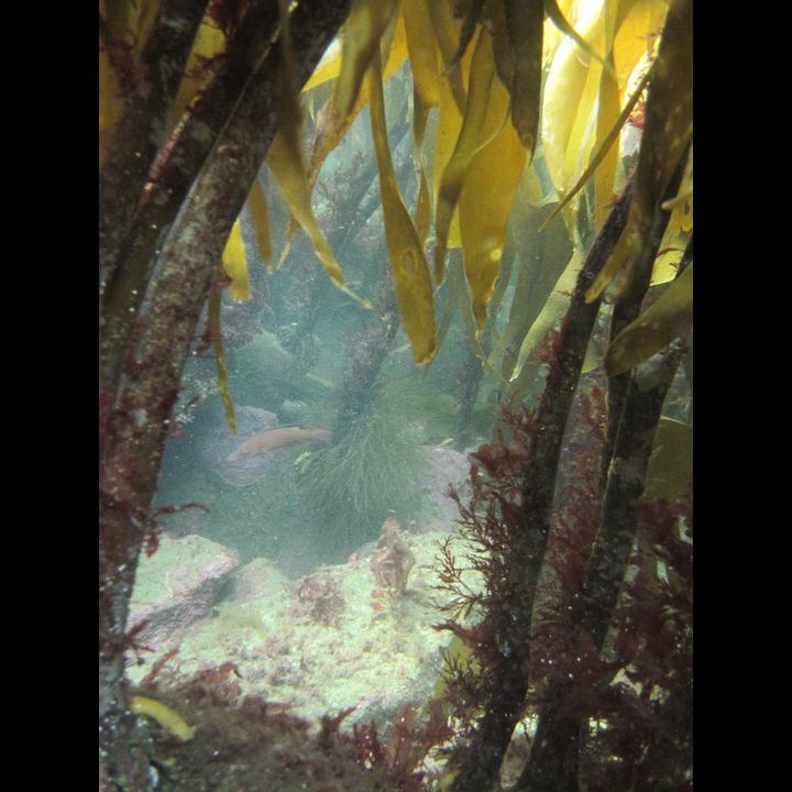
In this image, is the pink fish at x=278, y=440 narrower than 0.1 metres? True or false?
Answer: True
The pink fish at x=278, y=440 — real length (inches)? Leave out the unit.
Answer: 11.2
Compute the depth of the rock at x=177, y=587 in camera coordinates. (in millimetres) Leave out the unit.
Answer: 1230
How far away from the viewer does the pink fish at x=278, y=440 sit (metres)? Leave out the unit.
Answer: 1.601
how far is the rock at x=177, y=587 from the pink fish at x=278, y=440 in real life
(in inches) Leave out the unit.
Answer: 19.3
